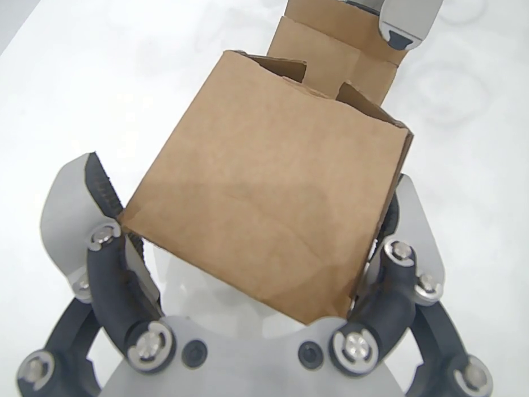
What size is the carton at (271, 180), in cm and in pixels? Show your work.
True size ≈ 8.0 cm
Edge pixels: (174, 130), (374, 234)
Apparent size = sqrt((374 - 174)^2 + (234 - 130)^2) = 225 px
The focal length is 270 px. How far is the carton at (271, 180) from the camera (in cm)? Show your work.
Distance = focal length * true size / apparent size = 270 * 8.0 / 225 = 9.6 cm
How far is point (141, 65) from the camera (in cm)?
20.3
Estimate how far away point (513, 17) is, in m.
0.23
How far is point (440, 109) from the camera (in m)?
0.20
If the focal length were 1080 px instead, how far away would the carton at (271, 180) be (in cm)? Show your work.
Distance = focal length * true size / apparent size = 1080 * 8.0 / 225 = 38.4 cm
